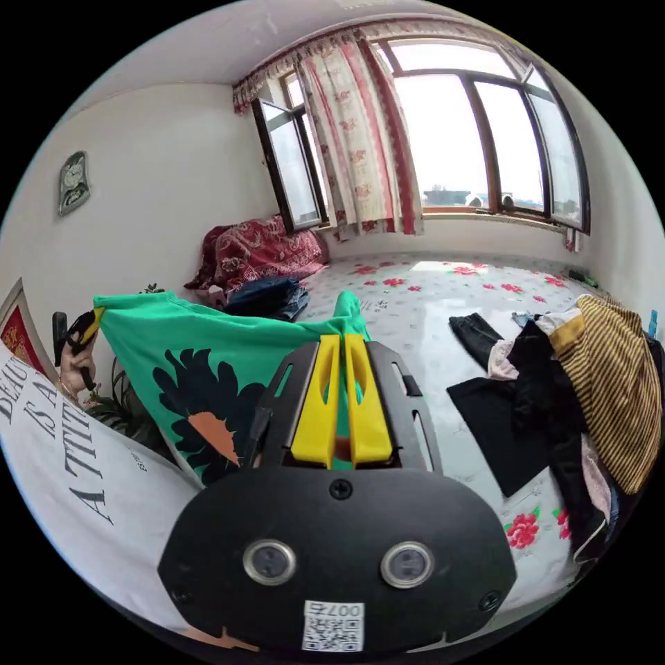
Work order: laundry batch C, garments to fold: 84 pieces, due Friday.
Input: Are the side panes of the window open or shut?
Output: The side panes of the window are open.
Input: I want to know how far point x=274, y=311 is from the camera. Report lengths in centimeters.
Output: 101.6 centimeters
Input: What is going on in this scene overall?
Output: In a bright room with white walls, a green garment with a dark flower print is being held up between two grippers. Behind it is a broad, pale surface with a red floral pattern, with a pile of clothes on the right and folded dark clothing near a red patterned cloth. A window with patterned curtains lets in daylight.
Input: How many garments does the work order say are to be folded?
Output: The work order lists 84 pieces to fold.
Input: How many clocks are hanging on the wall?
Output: There is one clock on the wall.
